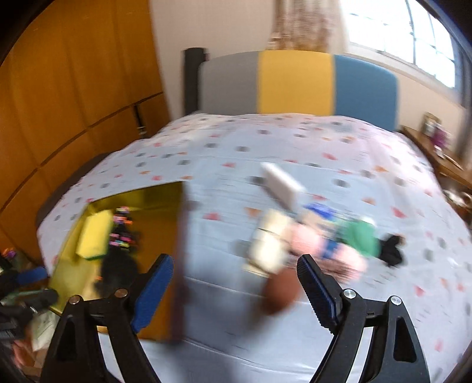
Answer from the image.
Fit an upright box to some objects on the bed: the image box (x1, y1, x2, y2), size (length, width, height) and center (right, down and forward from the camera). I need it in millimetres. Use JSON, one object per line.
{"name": "green plush toy", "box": [340, 217, 380, 257], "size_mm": [74, 60, 35], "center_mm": [200, 78, 234]}

